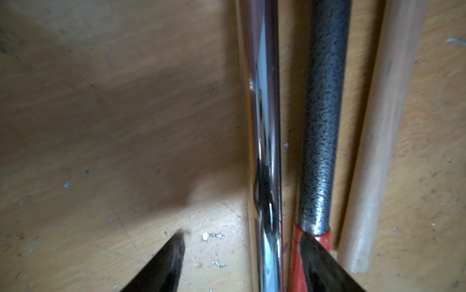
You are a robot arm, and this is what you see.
Pushing the red grip to the speckled shaft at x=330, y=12 moves it, in depth from the camera, closer
On the horizontal axis of the image, the gripper is positioned relative to the speckled shaft on the left.
Side of the gripper the red grip is on (as seen in the image): right
In image terms, the vertical direction the red grip must move to reach the speckled shaft is up.
